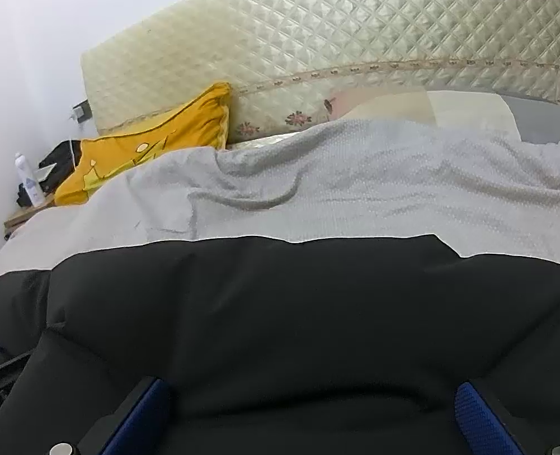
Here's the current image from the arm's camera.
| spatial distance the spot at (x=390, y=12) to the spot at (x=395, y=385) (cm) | 92.9 |
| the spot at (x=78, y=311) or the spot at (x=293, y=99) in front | spot at (x=78, y=311) |
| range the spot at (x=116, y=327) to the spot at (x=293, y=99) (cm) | 91.3 |
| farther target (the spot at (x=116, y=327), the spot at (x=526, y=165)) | spot at (x=526, y=165) |
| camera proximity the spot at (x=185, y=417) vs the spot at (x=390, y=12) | spot at (x=185, y=417) |
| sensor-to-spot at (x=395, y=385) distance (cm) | 10.1 |
